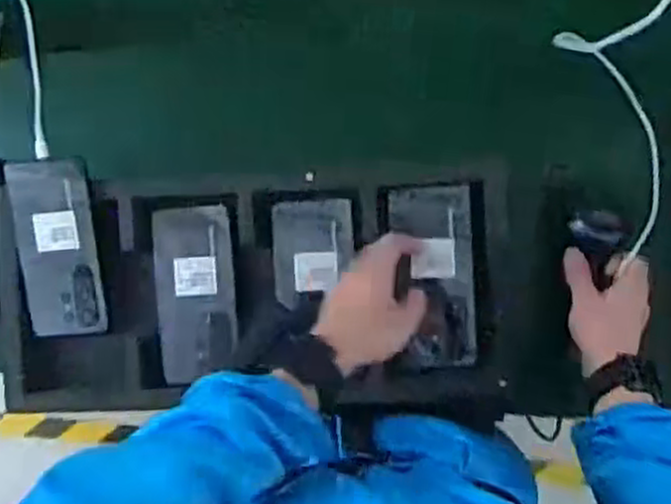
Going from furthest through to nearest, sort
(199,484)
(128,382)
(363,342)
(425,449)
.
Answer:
(128,382)
(425,449)
(363,342)
(199,484)

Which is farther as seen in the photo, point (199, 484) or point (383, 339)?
point (383, 339)

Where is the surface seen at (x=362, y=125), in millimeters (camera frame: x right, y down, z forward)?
(25, -116, 722)

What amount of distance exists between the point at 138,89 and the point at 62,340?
0.25 metres

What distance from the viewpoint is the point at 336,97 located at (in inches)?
28.32

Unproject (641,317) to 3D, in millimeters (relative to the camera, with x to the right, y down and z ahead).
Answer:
(271, 58, 694)

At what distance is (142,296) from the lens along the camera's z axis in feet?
2.46

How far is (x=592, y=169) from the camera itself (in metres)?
0.72

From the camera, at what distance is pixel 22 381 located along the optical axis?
2.468 ft

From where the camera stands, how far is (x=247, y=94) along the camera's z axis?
0.72m

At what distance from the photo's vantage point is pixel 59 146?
73.3cm

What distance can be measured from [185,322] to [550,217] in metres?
0.36

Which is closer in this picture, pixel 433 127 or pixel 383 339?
pixel 383 339

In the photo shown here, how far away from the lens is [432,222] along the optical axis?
2.389 feet

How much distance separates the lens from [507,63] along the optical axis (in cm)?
70.9

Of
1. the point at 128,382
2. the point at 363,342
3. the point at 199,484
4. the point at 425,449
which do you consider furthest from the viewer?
the point at 128,382

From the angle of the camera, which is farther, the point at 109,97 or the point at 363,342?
the point at 109,97

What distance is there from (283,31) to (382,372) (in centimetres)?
32.4

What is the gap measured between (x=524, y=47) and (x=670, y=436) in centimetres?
35.2

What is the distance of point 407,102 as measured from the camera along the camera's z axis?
2.357 ft

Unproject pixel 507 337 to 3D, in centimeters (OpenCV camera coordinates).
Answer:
(16.0, 8.0, 73.0)

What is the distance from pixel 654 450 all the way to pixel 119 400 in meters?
0.47

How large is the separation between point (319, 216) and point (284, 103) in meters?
0.11
